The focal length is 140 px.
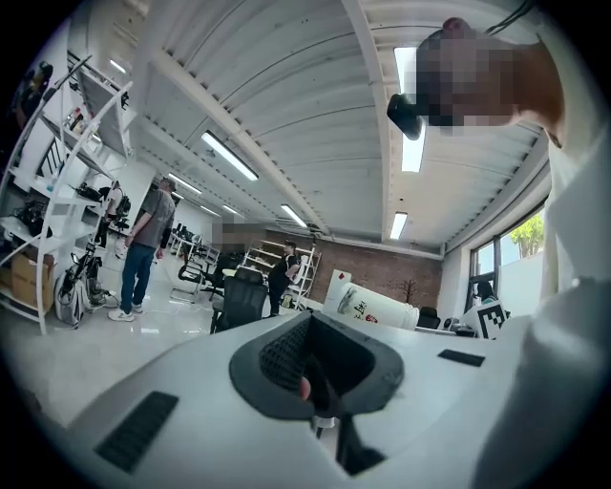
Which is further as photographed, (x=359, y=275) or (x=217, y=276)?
(x=359, y=275)

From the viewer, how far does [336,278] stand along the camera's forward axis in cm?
406.1

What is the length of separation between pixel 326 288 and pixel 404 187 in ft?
12.171

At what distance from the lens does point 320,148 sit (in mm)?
1889

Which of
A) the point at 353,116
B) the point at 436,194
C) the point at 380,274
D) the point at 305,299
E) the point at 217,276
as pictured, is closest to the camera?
the point at 353,116

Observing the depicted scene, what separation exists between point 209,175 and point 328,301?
4979mm

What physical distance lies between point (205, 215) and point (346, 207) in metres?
6.126

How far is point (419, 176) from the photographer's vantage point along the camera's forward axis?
66.54 inches

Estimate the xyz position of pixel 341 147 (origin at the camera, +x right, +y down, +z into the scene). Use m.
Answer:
(0.472, -1.319, 1.765)

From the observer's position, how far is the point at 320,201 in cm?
342.2

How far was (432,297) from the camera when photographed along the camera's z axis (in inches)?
125.41

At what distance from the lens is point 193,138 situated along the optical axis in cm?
209.7

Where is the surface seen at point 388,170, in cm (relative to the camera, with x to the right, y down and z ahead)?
(105.7, -94.3, 163.0)

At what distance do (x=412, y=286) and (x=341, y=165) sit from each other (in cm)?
381.5

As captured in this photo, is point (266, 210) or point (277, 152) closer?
point (277, 152)

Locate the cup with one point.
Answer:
(377, 308)

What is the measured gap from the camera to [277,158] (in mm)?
2338

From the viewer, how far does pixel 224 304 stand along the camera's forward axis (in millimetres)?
1323
